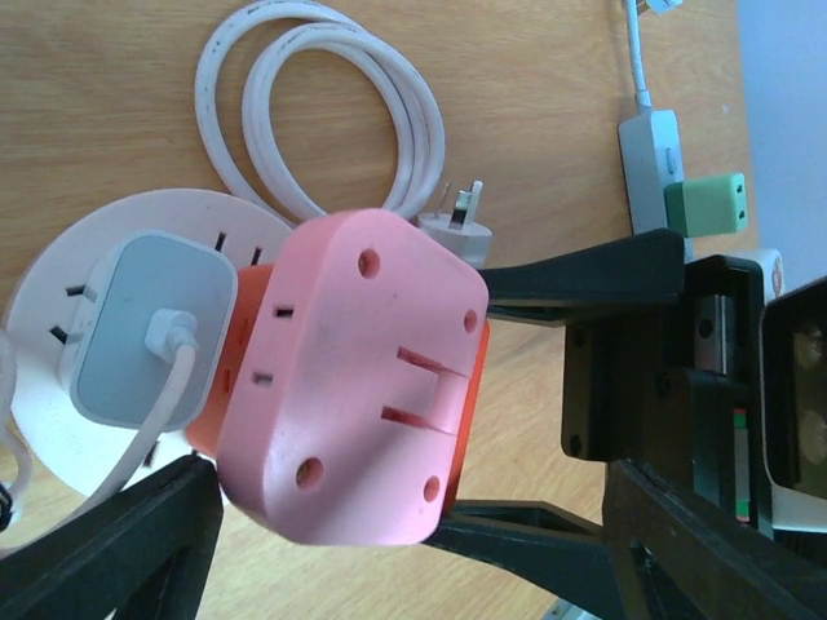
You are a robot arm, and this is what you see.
Relative to the gripper's fingertips, the pink socket block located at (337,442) is positioned 0.014 m to the left, 0.008 m up and 0.002 m forward.
Relative to the gripper, the green adapter is on the right.
For the fingertips to be even with the green adapter, the arm must advance 0.279 m.
